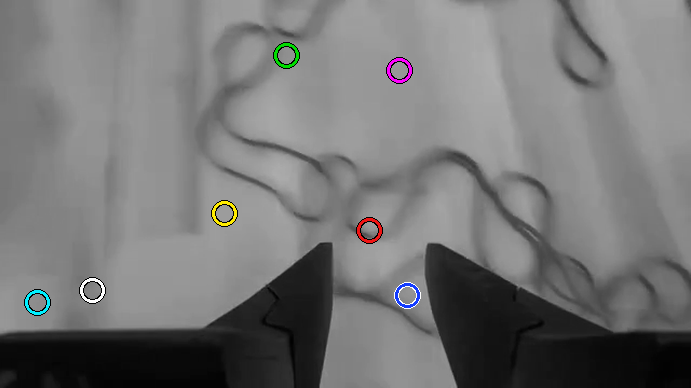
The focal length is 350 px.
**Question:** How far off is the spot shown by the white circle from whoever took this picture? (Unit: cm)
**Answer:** 16.8

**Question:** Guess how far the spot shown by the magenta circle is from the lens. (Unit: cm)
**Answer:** 20.7

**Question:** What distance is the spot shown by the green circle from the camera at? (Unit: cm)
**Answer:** 20.5

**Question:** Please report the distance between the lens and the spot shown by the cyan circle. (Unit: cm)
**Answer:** 16.6

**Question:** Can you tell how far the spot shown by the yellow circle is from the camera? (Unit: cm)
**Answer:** 18.1

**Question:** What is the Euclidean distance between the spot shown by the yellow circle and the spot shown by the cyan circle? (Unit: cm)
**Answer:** 9.6

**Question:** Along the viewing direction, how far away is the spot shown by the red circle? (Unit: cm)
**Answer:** 18.3

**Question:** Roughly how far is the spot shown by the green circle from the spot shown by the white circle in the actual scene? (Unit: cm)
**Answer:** 16.1

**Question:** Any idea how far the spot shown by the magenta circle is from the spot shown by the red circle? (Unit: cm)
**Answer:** 9.7

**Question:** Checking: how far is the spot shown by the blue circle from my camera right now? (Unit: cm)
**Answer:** 17.6

